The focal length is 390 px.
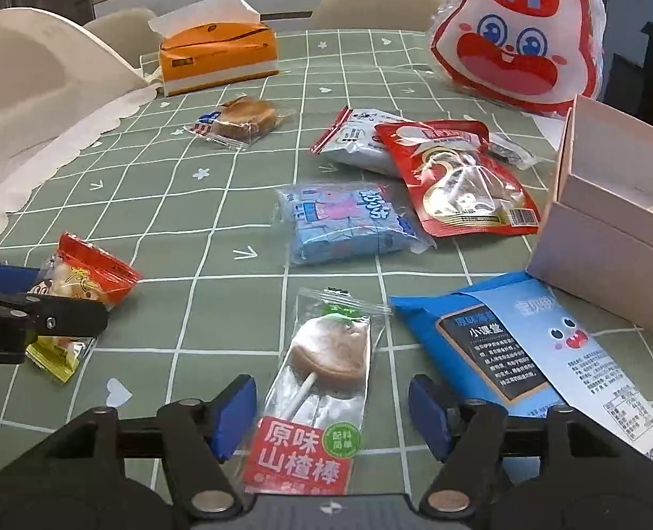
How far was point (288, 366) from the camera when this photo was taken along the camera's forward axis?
0.544 ft

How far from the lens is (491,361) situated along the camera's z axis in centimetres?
14.6

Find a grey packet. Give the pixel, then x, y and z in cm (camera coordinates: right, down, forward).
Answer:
(364, 139), at (2.8, -9.5, 29.3)

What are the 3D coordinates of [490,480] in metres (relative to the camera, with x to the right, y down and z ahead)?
(0.029, 0.037, 0.058)

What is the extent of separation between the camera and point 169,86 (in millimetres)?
458

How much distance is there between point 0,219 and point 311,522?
37.6cm

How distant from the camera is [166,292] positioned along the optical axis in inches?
8.14

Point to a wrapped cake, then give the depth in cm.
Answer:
[240, 123], 33.4 cm

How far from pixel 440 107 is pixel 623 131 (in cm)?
20.0

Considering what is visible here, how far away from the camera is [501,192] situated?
10.03 inches

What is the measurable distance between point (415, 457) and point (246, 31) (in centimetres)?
52.9

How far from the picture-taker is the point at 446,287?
20.5cm

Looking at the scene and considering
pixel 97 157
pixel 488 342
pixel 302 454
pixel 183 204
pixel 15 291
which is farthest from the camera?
pixel 97 157

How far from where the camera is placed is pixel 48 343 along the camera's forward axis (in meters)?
0.166

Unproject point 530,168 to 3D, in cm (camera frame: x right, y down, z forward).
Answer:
(17.3, -8.5, 30.3)

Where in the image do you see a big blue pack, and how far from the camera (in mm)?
[525, 356], 149 mm

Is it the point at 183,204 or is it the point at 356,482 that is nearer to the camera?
the point at 356,482

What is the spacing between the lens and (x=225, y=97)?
443 mm

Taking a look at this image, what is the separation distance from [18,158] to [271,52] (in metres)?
0.368

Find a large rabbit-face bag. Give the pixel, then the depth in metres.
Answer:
[519, 29], 0.353 metres

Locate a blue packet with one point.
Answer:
(347, 222)

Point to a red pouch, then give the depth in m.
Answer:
(460, 179), 0.251 m

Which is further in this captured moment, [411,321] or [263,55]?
[263,55]
